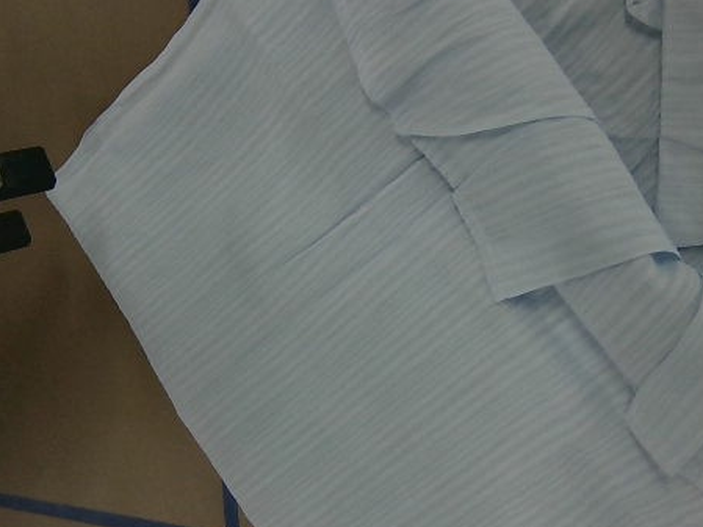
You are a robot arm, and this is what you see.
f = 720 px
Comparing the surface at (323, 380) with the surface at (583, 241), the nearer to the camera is the surface at (583, 241).
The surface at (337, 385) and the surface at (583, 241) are 15 centimeters apart.
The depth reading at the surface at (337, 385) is 37 centimeters.
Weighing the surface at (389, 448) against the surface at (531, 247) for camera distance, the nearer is the surface at (531, 247).
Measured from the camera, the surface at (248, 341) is 40 centimeters away.
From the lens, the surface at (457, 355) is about 35 centimeters away.
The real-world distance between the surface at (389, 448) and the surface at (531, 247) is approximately 13 centimeters.
